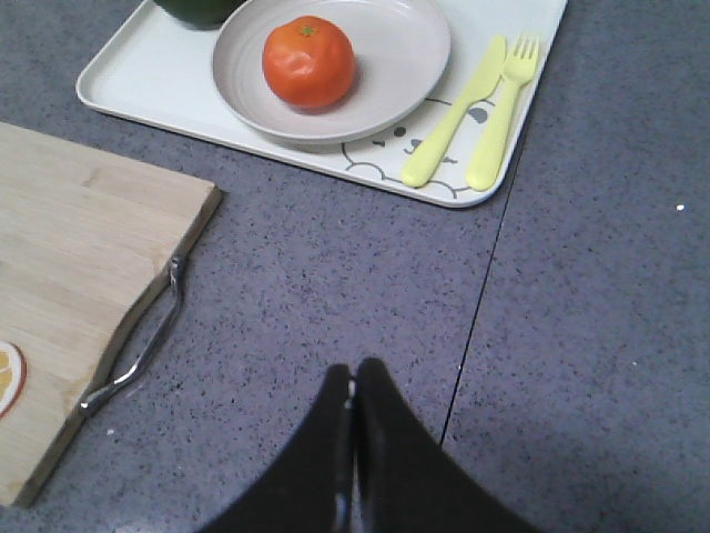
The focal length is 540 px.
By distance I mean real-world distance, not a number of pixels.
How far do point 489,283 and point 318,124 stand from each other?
19.1cm

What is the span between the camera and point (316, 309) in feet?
1.203

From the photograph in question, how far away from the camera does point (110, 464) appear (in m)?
0.328

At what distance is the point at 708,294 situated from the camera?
34.6 cm

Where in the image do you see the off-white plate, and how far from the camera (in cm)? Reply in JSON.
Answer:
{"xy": [405, 43], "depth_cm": 48.5}

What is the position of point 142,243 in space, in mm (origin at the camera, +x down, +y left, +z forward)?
(-7, 148, 388)

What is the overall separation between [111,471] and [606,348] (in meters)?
0.306

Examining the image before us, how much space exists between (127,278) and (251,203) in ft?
0.339

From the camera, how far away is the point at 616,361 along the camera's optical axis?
33.1 cm

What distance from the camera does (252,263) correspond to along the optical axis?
390mm

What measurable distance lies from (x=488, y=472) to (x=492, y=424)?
0.086ft

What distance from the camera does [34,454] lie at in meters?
0.319

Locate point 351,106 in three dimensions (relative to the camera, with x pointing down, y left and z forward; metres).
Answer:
(-0.122, 0.000, 0.454)

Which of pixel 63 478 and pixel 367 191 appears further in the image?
pixel 367 191

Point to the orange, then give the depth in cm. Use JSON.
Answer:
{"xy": [308, 62], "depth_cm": 40.6}

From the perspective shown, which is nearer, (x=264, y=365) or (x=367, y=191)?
(x=264, y=365)

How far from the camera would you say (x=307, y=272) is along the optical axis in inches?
15.03

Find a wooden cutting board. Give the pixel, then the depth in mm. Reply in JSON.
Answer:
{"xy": [67, 257], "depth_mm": 389}

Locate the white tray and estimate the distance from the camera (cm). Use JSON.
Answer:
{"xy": [145, 79], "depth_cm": 49.6}

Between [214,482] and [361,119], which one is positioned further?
[361,119]

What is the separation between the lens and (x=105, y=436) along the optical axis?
1.106ft
